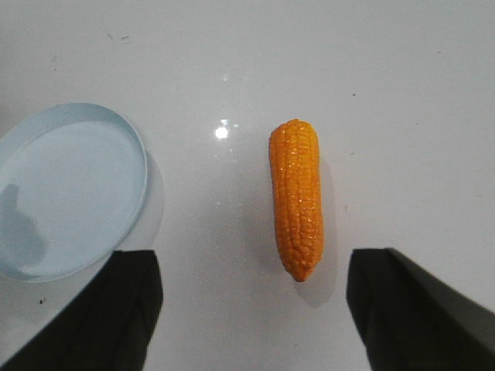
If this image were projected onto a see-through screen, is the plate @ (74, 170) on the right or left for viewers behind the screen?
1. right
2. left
1.
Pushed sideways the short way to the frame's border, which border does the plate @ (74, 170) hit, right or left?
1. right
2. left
2.
